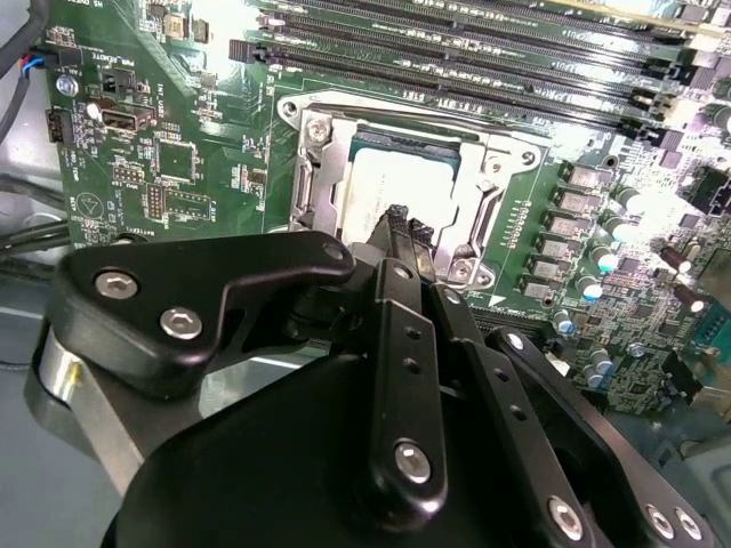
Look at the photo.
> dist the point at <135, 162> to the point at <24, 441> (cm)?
Just about 11.5 centimetres.
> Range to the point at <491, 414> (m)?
Its depth is about 0.080 metres.
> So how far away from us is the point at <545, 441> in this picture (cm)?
7.9 centimetres or so.
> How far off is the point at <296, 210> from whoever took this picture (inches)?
I'd say 7.4 inches.
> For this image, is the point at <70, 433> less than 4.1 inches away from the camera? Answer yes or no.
yes
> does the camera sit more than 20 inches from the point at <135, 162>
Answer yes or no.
no
